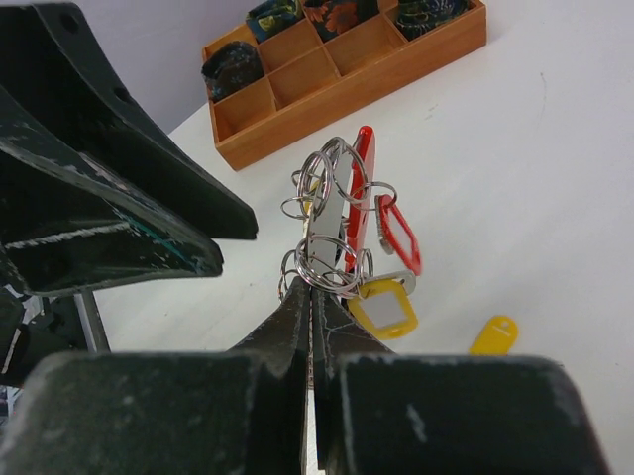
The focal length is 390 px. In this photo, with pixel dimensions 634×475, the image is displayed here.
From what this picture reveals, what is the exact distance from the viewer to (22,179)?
13.8 centimetres

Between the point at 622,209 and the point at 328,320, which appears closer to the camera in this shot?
the point at 328,320

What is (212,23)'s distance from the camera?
619 mm

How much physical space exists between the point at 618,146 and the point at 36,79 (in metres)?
0.414

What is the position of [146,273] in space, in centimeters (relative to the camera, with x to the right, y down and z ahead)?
(-6.6, 1.3, 14.8)

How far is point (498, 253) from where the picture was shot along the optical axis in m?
0.325

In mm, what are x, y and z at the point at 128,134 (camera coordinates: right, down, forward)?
(-77, -43, 156)

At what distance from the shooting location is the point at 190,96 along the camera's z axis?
655 millimetres

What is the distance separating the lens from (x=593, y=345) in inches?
10.55

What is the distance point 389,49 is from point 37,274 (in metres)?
0.487

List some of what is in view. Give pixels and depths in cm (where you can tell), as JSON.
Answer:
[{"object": "loose yellow tag", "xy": [492, 335], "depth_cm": 29.3}, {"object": "red-tagged key", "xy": [396, 233]}]

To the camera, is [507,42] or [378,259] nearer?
[378,259]

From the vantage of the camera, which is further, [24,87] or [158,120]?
[158,120]

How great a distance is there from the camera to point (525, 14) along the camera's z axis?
1.488ft

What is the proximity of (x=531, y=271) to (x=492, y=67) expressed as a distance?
0.831 ft

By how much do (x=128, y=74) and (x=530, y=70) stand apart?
0.555 meters

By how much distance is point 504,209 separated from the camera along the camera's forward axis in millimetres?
343

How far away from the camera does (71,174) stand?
127 mm
